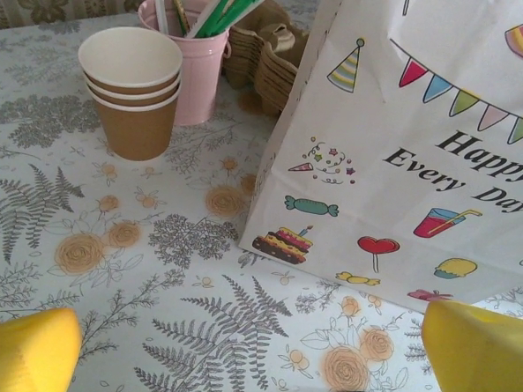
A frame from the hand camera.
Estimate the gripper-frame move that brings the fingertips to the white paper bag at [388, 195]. right by 0.090 m, down by 0.023 m and forward by 0.129 m
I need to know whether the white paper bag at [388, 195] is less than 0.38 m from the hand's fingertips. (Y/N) Y
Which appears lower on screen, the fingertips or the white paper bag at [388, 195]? the fingertips
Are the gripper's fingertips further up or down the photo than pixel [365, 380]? up
